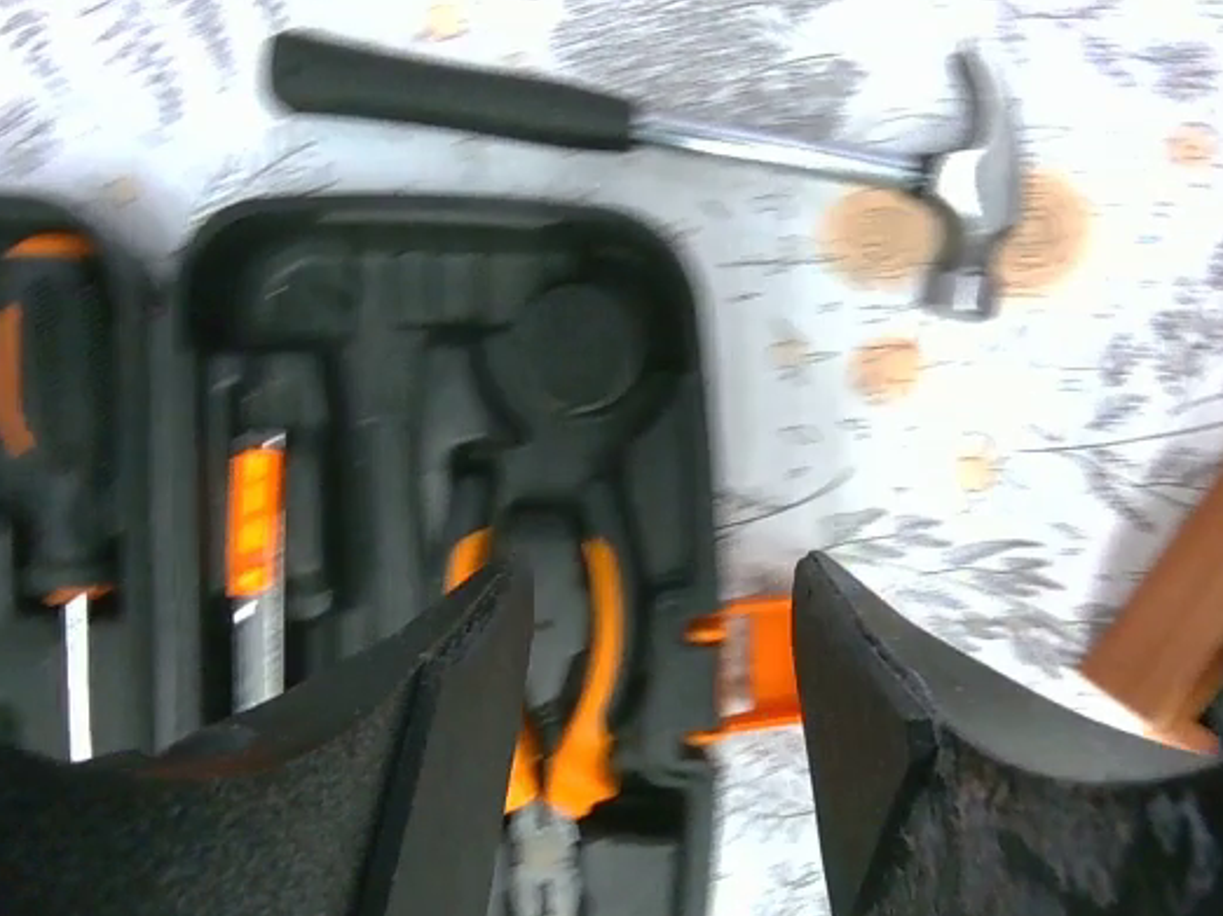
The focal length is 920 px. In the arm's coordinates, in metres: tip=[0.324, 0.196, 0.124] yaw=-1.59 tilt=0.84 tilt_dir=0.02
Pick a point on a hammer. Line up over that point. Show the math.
Hammer: at (319, 76)
Going straight down, the gripper lands at: (677, 519)
Error right in the image: about -0.100 m
Error up in the image: about 0.121 m
Image right, in the arm's axes = (cos(yaw), sin(yaw)) = (cos(-1.59), sin(-1.59)) = (-0.019, -1.000)
Image up, in the arm's axes = (-sin(yaw), cos(yaw)) = (1.000, -0.019)
Move = error right * image right + error up * image up = -0.100 * (-0.019, -1.000) + 0.121 * (1.000, -0.019) = (0.123, 0.098) m
Target = tip + move = (0.324, 0.196) + (0.123, 0.098) = (0.447, 0.294) m
Length of the move = sqrt(0.123^2 + 0.098^2) = 0.157 m
Lined up before moving (within 0.02 m)? 0.157 >= 0.02, so no
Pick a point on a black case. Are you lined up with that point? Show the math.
Black case: at (493, 357)
Going straight down, the gripper lands at: (677, 519)
Error right in the image: about -0.053 m
Error up in the image: about 0.044 m
Image right, in the arm's axes = (cos(yaw), sin(yaw)) = (cos(-1.59), sin(-1.59)) = (-0.019, -1.000)
Image up, in the arm's axes = (-sin(yaw), cos(yaw)) = (1.000, -0.019)
Move = error right * image right + error up * image up = -0.053 * (-0.019, -1.000) + 0.044 * (1.000, -0.019) = (0.045, 0.052) m
Target = tip + move = (0.324, 0.196) + (0.045, 0.052) = (0.369, 0.248) m
Length of the move = sqrt(0.045^2 + 0.052^2) = 0.069 m
Lined up (within 0.02 m)? 0.069 >= 0.02, so no
